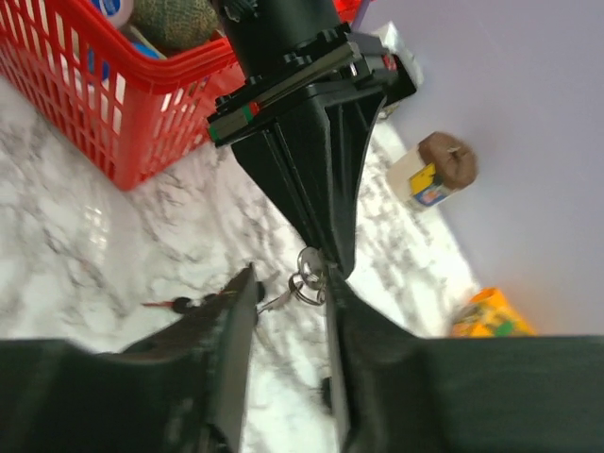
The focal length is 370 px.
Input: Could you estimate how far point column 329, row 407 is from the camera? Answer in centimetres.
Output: Depth: 45.3 cm.
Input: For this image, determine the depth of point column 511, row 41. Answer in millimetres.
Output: Estimated at 586 mm.
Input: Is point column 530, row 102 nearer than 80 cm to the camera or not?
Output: Yes.
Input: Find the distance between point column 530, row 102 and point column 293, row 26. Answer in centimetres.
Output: About 56.2 cm, straight-line.
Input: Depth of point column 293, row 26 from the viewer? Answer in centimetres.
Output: 16.8 cm, roughly.
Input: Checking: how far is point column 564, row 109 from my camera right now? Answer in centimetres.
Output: About 54.8 cm from the camera.
